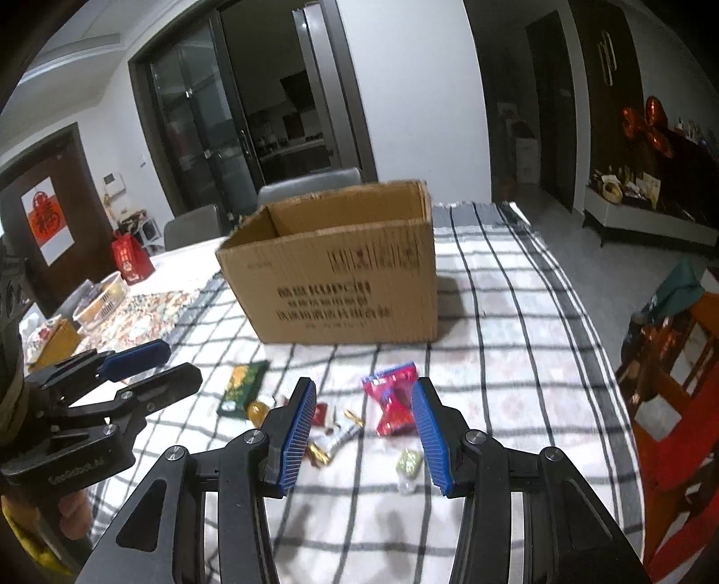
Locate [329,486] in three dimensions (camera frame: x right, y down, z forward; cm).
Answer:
(-3.0, 15.7, 21.0)

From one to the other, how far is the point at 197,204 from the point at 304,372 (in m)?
2.06

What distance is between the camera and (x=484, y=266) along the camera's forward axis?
410 millimetres

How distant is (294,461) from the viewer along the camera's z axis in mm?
80

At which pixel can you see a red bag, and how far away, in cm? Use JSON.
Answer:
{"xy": [130, 261], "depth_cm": 71.0}

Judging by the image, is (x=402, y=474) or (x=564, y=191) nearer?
(x=402, y=474)

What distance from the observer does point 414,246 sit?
0.23 meters

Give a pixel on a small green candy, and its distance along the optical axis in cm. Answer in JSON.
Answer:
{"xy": [409, 463], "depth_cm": 20.8}

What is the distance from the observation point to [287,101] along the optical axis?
2.86 meters

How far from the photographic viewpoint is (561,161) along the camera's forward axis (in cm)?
201.6

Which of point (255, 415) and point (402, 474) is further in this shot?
point (255, 415)

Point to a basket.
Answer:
(101, 301)

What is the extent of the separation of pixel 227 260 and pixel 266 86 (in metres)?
3.88

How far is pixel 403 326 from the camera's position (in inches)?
11.81

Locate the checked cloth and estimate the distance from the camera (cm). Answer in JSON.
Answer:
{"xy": [517, 360], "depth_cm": 26.9}

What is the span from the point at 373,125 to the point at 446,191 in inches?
19.98

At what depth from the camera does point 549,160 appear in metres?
2.26

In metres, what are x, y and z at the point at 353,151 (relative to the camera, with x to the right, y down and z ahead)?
(-0.053, -0.873, 1.351)

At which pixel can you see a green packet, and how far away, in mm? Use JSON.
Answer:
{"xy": [241, 387], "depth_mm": 303}

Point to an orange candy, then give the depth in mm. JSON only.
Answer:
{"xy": [256, 411], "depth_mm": 272}

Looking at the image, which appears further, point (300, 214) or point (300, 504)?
point (300, 214)

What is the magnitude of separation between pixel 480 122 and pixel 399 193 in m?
1.14

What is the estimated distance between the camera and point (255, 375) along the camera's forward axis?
12.37 inches
